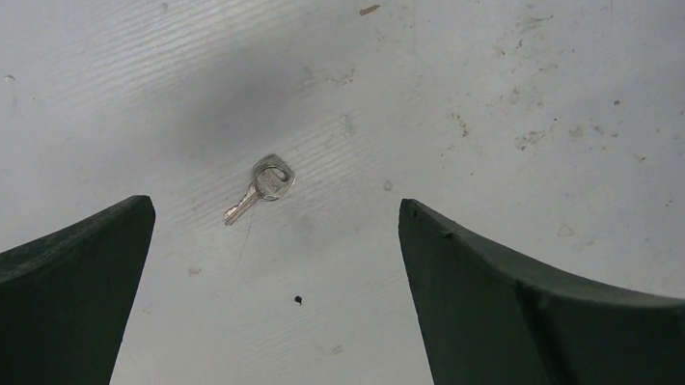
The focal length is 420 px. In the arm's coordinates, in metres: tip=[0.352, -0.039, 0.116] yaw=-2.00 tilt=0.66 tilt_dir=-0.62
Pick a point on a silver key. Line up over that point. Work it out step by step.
Silver key: at (272, 175)
Going straight down, the gripper lands at: (257, 144)
Error right in the image: about 0.009 m
Error up in the image: about -0.019 m
Image right, in the arm's axes = (cos(yaw), sin(yaw)) = (cos(-2.00), sin(-2.00)) = (-0.416, -0.909)
Image up, in the arm's axes = (-sin(yaw), cos(yaw)) = (0.909, -0.416)
Move = error right * image right + error up * image up = 0.009 * (-0.416, -0.909) + (-0.019) * (0.909, -0.416) = (-0.021, 0.000) m
Target = tip + move = (0.352, -0.039) + (-0.021, 0.000) = (0.331, -0.039) m
Length of the move = sqrt((-0.021)^2 + 0.000^2) = 0.021 m
Already lined up (within 0.02 m)? 0.021 >= 0.02, so no
